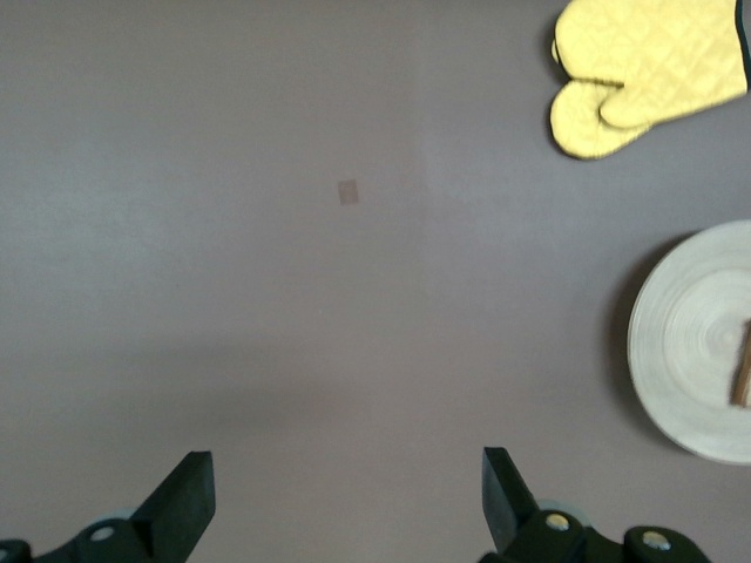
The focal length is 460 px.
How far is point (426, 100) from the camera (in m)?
0.58
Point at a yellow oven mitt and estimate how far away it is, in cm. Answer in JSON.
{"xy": [674, 55], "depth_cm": 55.1}
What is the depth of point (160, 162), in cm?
57.9
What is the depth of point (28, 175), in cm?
57.9
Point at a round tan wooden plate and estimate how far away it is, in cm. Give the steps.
Position in the image: (692, 310)
Opposite edges: (689, 238), (689, 449)
Size in the image = 449 − 238 = 211 px
Actual size ≈ 26.4 cm
Depth = focal length × actual size ÷ size in the image = 460 × 26.4 ÷ 211 = 57.6 cm
